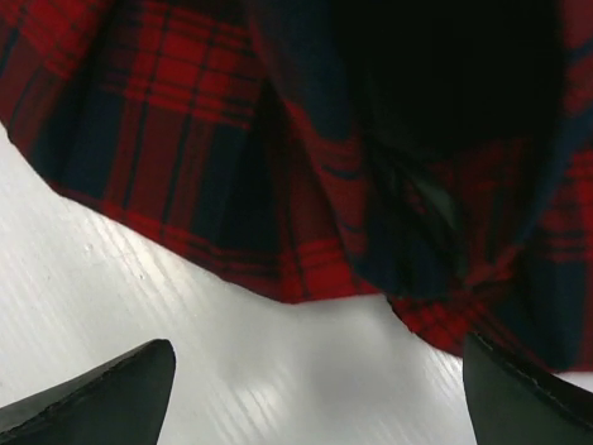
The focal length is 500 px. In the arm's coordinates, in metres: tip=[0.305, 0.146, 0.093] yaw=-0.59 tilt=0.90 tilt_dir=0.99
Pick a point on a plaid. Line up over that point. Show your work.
Plaid: pixel (181, 104)
Where the gripper would land: (323, 332)
Error right in the image: about -0.055 m
Error up in the image: about 0.092 m
Image right, in the arm's axes = (cos(yaw), sin(yaw)) = (cos(-0.59), sin(-0.59)) = (0.831, -0.556)
Image up, in the arm's axes = (-sin(yaw), cos(yaw)) = (0.556, 0.831)
Move = error right * image right + error up * image up = -0.055 * (0.831, -0.556) + 0.092 * (0.556, 0.831) = (0.005, 0.107) m
Goal = tip + move = (0.305, 0.146) + (0.005, 0.107) = (0.310, 0.253) m
Distance to move = sqrt(0.005^2 + 0.107^2) = 0.107 m
Already lined up (within 0.02 m)? 0.107 >= 0.02, so no
